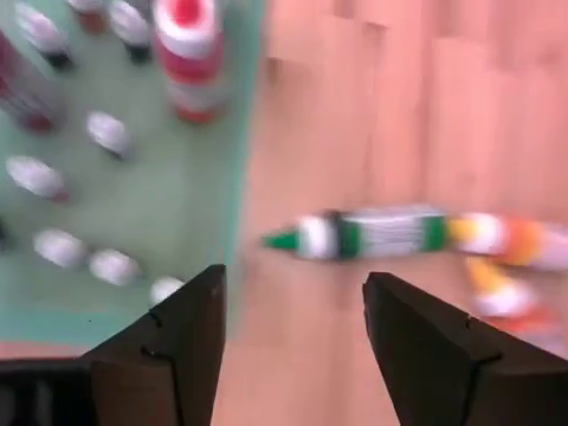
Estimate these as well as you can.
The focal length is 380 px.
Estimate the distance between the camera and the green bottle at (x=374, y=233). 24.0 cm.
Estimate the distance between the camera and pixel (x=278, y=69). 28.3 cm.
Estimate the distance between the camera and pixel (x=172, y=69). 19.5 cm.
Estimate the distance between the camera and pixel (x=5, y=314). 22.8 cm.
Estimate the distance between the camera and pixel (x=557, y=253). 25.9 cm.
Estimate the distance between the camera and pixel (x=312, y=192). 27.3 cm.
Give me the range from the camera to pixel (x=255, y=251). 26.1 cm.
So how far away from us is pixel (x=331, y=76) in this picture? 28.9 cm.
